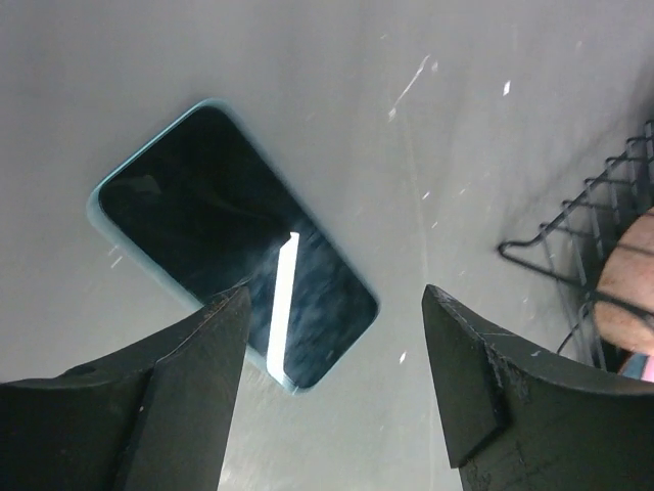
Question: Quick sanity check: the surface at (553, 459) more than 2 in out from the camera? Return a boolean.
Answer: True

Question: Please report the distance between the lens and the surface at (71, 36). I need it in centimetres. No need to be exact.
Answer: Around 14 cm.

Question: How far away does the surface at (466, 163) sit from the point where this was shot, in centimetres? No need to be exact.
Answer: Around 25 cm.

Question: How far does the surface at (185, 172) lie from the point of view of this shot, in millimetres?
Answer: Around 171 mm.

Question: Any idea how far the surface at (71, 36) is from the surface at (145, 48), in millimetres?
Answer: Around 25 mm.

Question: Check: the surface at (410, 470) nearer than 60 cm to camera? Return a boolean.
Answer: True

